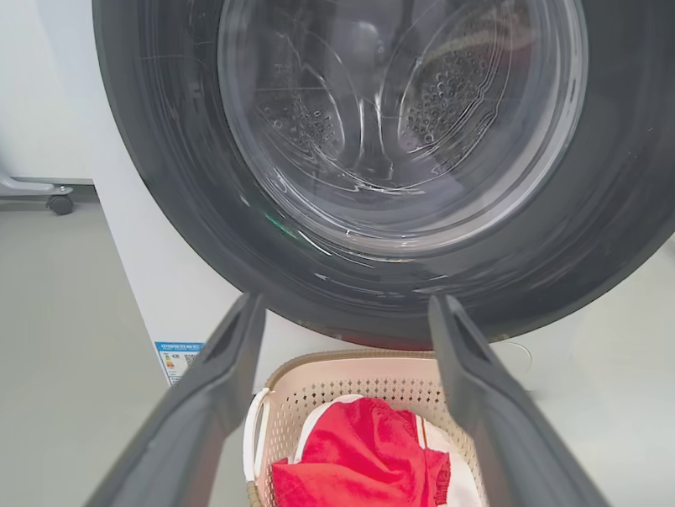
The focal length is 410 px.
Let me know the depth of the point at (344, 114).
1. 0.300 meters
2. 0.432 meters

2. 0.432 meters

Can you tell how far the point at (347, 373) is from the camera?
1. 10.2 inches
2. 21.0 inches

2. 21.0 inches

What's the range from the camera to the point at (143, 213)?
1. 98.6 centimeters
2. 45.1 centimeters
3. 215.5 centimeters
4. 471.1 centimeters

2. 45.1 centimeters

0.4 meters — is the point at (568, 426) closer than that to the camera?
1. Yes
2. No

2. No

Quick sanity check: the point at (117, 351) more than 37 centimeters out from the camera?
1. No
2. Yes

2. Yes

